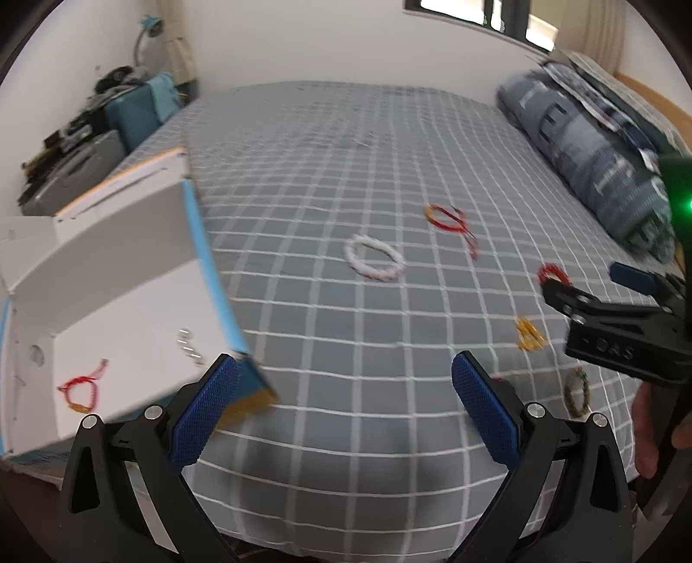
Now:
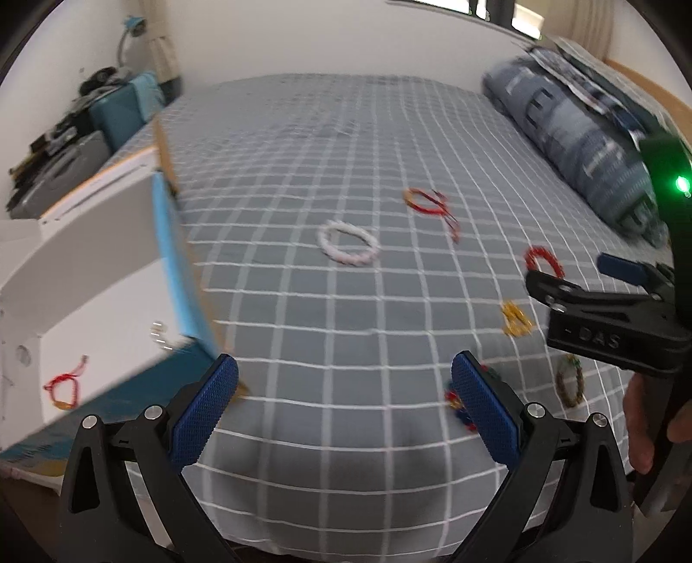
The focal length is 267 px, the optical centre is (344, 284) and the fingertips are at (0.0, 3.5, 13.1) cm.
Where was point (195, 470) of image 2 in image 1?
[224, 475]
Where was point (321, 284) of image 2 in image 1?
[349, 298]
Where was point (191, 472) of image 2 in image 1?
[218, 477]
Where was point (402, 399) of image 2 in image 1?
[425, 408]
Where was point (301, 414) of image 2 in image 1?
[331, 422]
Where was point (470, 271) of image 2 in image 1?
[488, 287]
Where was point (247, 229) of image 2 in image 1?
[273, 239]
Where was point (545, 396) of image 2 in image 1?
[553, 406]
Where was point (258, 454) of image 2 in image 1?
[289, 461]
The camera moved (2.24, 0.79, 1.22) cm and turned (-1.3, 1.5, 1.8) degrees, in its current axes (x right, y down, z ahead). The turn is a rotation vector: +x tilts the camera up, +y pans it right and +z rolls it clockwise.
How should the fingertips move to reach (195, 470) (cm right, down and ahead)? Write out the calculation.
Same point in image 1: (224, 475)
Lens distortion: too large to triangulate
Estimated depth ≈ 15.8 cm
Right of the camera ≈ -12.6 cm
Down from the camera ≈ 15.7 cm
Offset = (right, down, depth) - fingertips = (-12.6, 15.7, 15.8) - (0.0, 3.5, 13.1) = (-12.6, 12.2, 2.7) cm
Between the fingers? no
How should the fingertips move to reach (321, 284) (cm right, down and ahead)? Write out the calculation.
Same point in image 1: (349, 298)
Lens distortion: small
With the camera's turn undone = (349, 298) rotated by (1.3, -1.5, -1.8) degrees = (342, 292)
Parallax in x = 342 - 321 = 21 px
Pixels from centre = 342 - 344 = -2 px
Depth = (focal length * move right - pixels from centre * move ahead) / parallax = (267 * 2.24 - (-2) * 1.22) / 21 = (598.08 - (-2.44)) / 21 = 600.52 / 21 = 28.6 cm
Right of the camera = (x - centre x) * depth / focal length = (321 - 344) * 28.6 / 267 = -2.5 cm
Down from the camera = (y - centre y) * depth / focal length = (284 - 284) * 28.6 / 267 = 0.0 cm
Offset = (right, down, depth) - fingertips = (-2.5, 0.0, 28.6) - (0.0, 3.5, 13.1) = (-2.5, -3.5, 15.5) cm
Between the fingers? no
